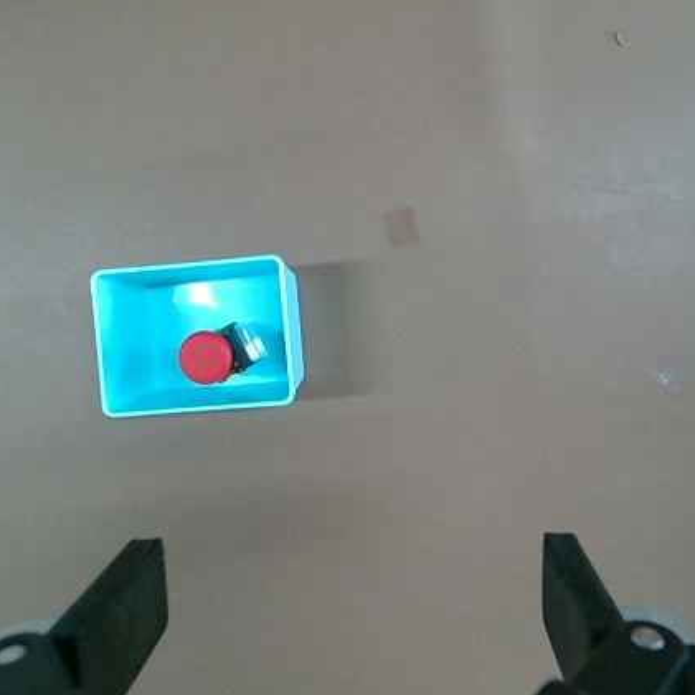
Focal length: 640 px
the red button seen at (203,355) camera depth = 0.450 m
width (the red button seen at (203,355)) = 0.037 m
